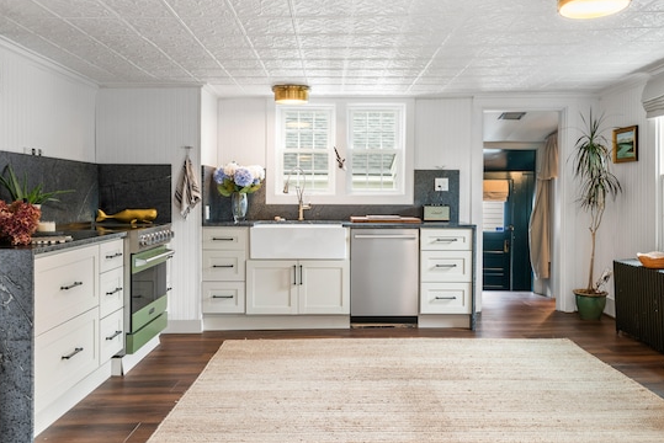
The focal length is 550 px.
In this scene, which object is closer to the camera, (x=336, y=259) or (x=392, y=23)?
(x=392, y=23)

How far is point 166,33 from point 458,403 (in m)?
2.94

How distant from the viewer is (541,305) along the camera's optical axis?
626 cm

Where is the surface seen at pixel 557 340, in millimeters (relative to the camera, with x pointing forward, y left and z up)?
(4628, -1908, -1006)

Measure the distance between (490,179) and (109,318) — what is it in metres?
5.52

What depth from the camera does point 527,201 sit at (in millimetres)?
7564

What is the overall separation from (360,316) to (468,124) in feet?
7.56

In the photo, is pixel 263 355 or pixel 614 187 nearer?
pixel 263 355

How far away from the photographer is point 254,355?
4271mm

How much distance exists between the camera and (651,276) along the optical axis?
168 inches

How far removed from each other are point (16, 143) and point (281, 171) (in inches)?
102

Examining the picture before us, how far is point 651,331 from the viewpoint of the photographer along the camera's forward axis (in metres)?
4.30

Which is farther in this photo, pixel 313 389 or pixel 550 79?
pixel 550 79

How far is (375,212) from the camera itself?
5835mm

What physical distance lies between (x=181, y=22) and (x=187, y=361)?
94.8 inches

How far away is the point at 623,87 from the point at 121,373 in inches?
199

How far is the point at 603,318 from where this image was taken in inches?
217

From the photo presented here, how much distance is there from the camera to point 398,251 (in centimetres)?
516

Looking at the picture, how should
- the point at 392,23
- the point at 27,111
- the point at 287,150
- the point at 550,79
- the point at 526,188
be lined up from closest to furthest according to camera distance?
the point at 392,23
the point at 27,111
the point at 550,79
the point at 287,150
the point at 526,188

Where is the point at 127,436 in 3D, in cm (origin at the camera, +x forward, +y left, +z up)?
(284, 104, -110)

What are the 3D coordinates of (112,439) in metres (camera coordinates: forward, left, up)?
(2.80, 1.10, -1.10)

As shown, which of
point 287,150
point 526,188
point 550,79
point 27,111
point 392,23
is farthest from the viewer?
point 526,188

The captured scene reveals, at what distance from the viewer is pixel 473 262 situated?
16.9 feet
